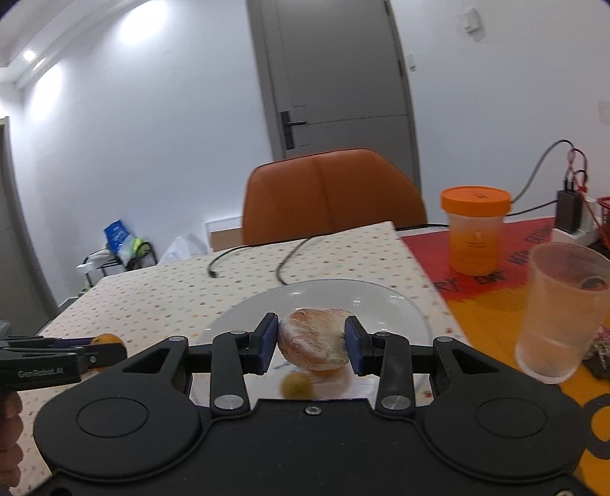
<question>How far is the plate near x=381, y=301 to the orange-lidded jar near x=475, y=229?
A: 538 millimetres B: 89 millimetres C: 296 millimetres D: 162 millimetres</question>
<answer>D</answer>
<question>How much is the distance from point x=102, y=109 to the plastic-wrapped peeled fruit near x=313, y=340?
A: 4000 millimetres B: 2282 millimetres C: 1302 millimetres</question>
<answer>B</answer>
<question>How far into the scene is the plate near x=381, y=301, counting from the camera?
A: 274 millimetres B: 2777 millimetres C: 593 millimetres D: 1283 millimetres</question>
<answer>A</answer>
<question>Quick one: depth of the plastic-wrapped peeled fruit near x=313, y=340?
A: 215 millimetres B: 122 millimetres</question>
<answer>B</answer>
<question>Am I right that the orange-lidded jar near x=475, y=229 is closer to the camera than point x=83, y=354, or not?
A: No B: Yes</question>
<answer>A</answer>
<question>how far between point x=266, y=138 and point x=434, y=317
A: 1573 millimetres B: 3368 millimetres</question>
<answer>A</answer>
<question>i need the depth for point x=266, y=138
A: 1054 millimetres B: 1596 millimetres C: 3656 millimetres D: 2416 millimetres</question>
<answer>B</answer>
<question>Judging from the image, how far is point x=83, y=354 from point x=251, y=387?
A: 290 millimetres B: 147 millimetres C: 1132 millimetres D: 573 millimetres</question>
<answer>B</answer>
